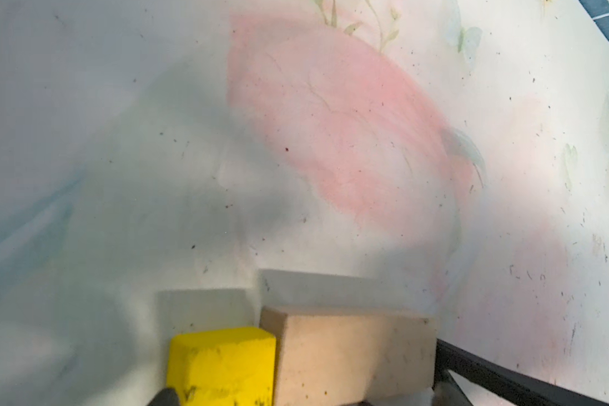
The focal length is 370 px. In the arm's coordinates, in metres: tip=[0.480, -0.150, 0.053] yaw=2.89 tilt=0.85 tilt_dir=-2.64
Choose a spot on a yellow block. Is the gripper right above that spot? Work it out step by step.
Yellow block: at (224, 399)
Where the gripper would land: (253, 361)
Gap right in the image ≈ -0.009 m
Gap up in the image ≈ -0.008 m
Image right, in the arm's axes = (cos(yaw), sin(yaw)) = (cos(2.89), sin(2.89)) = (-0.969, 0.249)
Image up, in the arm's axes = (-sin(yaw), cos(yaw)) = (-0.249, -0.969)
Move = gap right * image right + gap up * image up = -0.009 * (-0.969, 0.249) + (-0.008) * (-0.249, -0.969) = (0.011, 0.006) m
New position = tip + move = (0.480, -0.150) + (0.011, 0.006) = (0.491, -0.144) m
Distance to move = sqrt(0.011^2 + 0.006^2) = 0.013 m
Lined up (within 0.02 m)? 0.013 < 0.02, so yes
